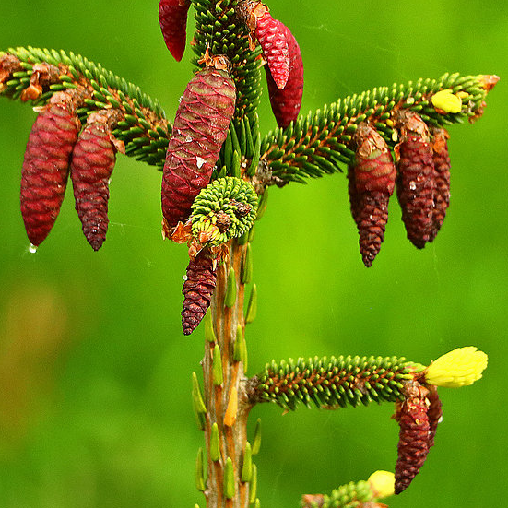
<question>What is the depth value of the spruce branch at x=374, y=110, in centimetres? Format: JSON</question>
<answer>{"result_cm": 34.8}</answer>
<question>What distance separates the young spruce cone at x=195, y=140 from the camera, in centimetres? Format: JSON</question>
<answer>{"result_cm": 30.5}</answer>
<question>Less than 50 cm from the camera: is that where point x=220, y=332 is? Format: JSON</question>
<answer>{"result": true}</answer>
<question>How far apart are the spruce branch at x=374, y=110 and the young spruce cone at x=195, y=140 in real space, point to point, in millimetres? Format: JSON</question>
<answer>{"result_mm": 56}</answer>
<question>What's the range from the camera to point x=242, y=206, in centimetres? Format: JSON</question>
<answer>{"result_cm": 31.6}</answer>
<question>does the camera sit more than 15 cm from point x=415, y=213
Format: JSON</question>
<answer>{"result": true}</answer>
